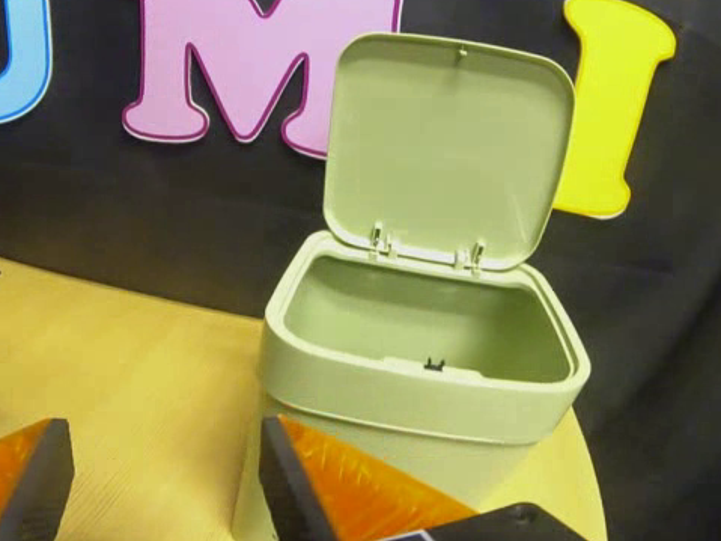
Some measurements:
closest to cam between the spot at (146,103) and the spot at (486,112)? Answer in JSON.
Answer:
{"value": "spot at (486,112)"}
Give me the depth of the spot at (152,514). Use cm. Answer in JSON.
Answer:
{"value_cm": 37.8}
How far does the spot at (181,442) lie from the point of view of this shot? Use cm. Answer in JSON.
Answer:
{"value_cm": 48.1}
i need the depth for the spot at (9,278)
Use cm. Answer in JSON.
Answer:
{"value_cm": 68.9}
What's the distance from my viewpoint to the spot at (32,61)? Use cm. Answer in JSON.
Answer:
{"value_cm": 45.1}
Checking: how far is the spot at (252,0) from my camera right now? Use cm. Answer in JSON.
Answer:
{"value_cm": 44.0}
